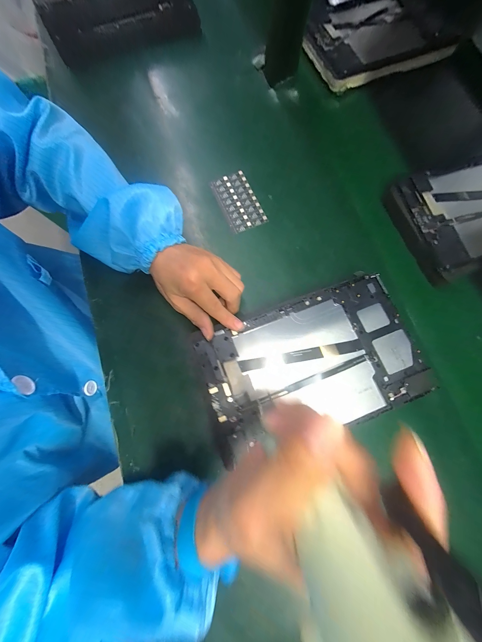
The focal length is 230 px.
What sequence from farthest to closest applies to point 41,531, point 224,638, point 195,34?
point 195,34, point 224,638, point 41,531

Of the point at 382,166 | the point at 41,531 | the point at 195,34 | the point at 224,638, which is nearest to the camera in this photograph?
the point at 41,531

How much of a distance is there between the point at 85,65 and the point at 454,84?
656 millimetres

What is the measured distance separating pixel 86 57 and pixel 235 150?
28.1cm

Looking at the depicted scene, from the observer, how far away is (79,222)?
1.028ft

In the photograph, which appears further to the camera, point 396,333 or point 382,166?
point 382,166

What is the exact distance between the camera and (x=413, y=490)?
3.34 inches

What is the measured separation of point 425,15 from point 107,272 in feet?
2.29

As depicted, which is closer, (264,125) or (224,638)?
(224,638)

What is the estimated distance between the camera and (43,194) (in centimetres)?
26.3

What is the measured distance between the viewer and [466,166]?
0.34 metres

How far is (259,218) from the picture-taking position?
325 mm

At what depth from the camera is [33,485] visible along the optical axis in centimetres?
22.5

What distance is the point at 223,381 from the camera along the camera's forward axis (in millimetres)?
253

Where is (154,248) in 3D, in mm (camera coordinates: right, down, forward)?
(-96, -80, 252)

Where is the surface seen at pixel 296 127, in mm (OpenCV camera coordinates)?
(94, -327, 383)

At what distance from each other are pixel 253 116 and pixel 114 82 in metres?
0.26

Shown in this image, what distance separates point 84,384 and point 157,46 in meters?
0.59

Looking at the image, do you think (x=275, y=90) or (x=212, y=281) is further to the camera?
(x=275, y=90)

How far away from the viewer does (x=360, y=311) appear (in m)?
0.27

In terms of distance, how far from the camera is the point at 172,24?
39.8cm

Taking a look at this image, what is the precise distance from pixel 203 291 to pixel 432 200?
13.42 inches

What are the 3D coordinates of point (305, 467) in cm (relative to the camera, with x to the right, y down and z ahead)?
(2.7, 6.1, 9.6)
